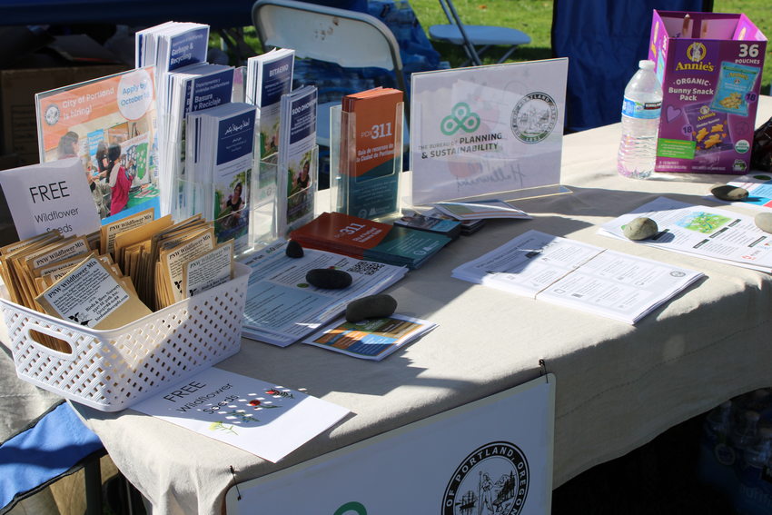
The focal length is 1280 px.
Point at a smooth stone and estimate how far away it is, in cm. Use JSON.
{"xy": [371, 307], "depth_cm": 172.3}
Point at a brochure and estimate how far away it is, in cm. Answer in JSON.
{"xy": [578, 276], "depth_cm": 183.2}
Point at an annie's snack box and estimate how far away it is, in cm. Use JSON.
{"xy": [707, 90], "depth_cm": 217.5}
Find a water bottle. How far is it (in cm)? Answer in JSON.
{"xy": [640, 123], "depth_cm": 218.7}
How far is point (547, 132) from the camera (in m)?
2.142
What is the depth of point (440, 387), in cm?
157.4
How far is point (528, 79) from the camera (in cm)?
209.8
